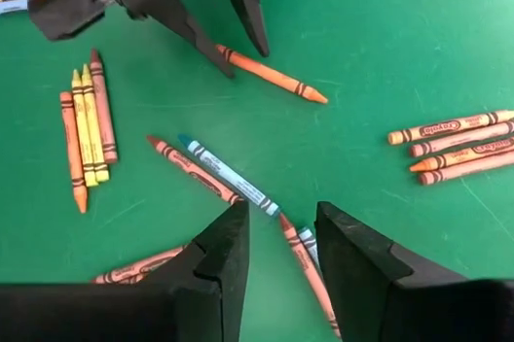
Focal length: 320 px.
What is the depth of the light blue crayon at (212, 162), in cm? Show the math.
True size ≈ 9.2 cm
Endpoints: (178, 135), (277, 213)
Apparent size = √((277 − 178)² + (213 − 135)²) = 126 px
Distance = focal length × true size / apparent size = 320 × 9.2 / 126 = 23.4 cm
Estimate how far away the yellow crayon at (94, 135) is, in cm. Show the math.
True size ≈ 9.1 cm
Endpoints: (83, 67), (103, 181)
Apparent size = √((103 − 83)² + (181 − 67)²) = 116 px
Distance = focal length × true size / apparent size = 320 × 9.1 / 116 = 25.1 cm
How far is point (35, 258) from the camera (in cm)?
23.4
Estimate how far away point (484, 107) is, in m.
0.225
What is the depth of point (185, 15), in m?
0.193
